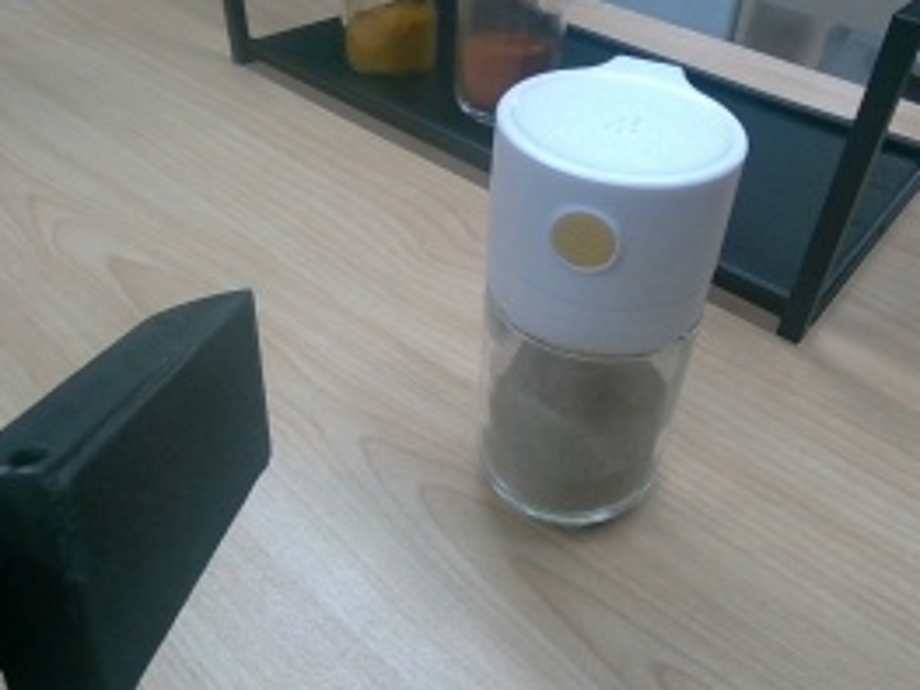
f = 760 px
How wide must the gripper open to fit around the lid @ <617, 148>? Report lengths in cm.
5.9
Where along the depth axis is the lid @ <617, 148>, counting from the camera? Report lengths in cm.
18.7
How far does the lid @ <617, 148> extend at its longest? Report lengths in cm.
8.8
